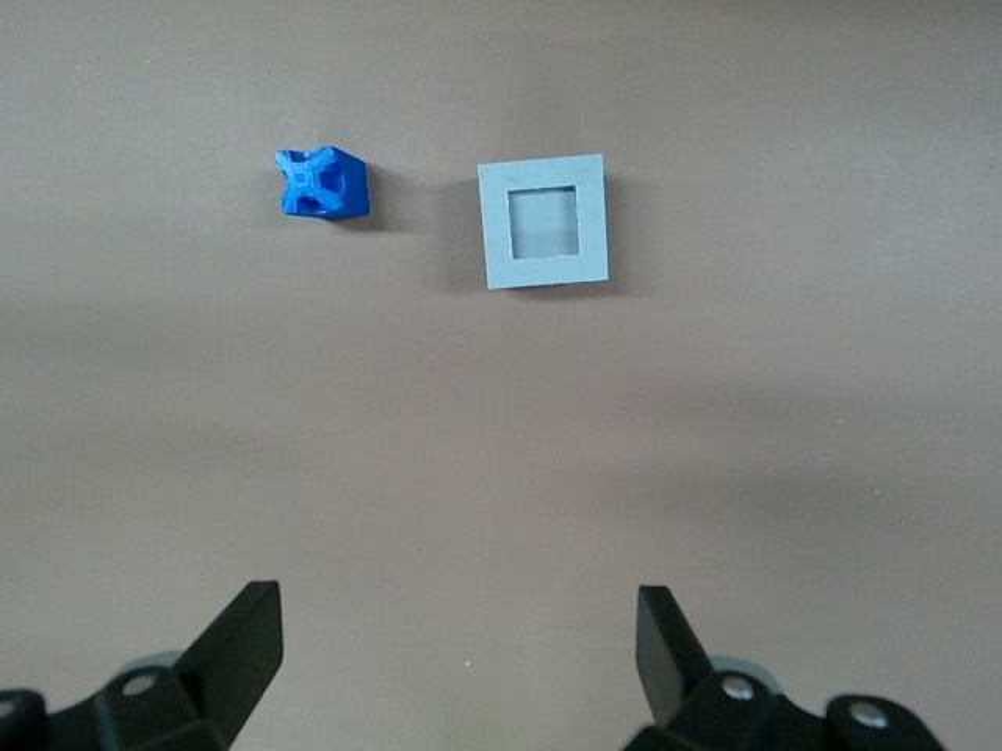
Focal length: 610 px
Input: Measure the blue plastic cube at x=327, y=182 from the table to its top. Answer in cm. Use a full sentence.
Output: The blue plastic cube at x=327, y=182 rises 9.1 cm from the table.
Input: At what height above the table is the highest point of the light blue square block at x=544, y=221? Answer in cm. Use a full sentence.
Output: Measured up from the table, the highest point of the light blue square block at x=544, y=221 is at 8.0 cm.
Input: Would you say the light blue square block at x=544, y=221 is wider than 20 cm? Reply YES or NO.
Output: NO.
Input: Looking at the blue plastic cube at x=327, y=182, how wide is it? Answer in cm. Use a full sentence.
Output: The width of the blue plastic cube at x=327, y=182 is 4.8 cm.
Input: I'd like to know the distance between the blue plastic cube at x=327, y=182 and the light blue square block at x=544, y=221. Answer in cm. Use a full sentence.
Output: The blue plastic cube at x=327, y=182 and the light blue square block at x=544, y=221 are 16.2 cm apart.
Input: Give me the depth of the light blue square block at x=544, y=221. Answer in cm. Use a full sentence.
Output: Along the camera's viewing axis, the light blue square block at x=544, y=221 is 45.2 cm out.
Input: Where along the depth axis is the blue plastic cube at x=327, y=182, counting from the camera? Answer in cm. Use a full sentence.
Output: Seen from the camera, the blue plastic cube at x=327, y=182 lies at a depth of 44.4 cm.
